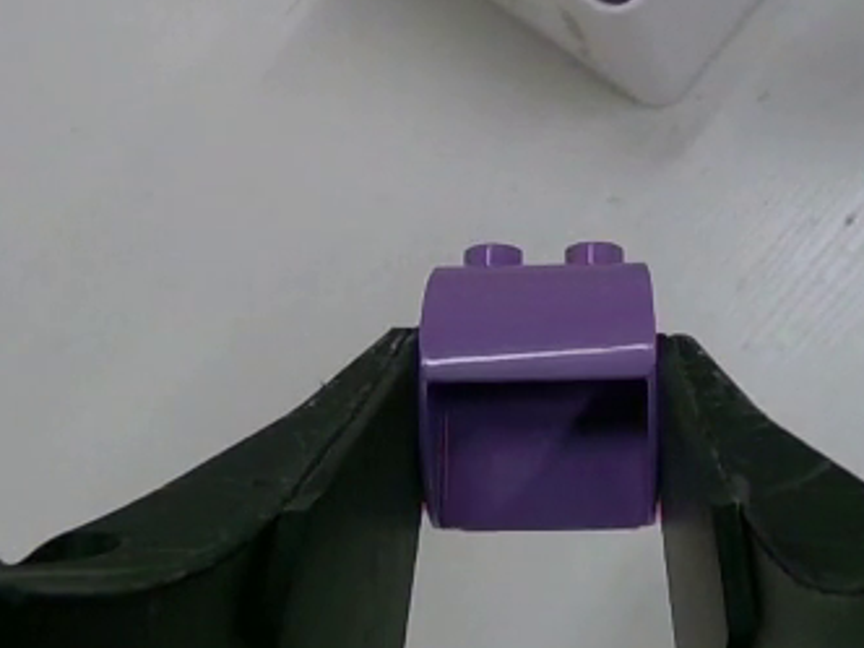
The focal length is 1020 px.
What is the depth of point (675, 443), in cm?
11.0
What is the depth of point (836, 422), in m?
0.293
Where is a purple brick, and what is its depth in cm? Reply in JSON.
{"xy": [537, 352], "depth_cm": 13.1}
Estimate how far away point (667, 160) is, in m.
0.326
